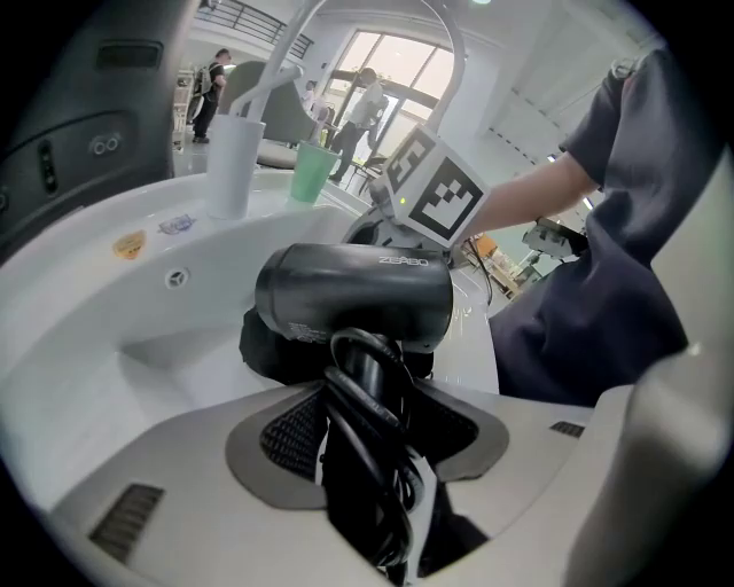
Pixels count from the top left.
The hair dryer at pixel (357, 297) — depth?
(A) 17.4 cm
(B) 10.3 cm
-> B
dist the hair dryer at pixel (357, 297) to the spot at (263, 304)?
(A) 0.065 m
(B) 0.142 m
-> A
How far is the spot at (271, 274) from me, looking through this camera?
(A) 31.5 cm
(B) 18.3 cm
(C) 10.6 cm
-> C
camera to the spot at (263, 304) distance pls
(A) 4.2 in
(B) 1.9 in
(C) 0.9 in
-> A
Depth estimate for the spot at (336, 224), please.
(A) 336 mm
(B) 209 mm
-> A
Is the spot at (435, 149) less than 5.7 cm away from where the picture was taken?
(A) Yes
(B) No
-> B
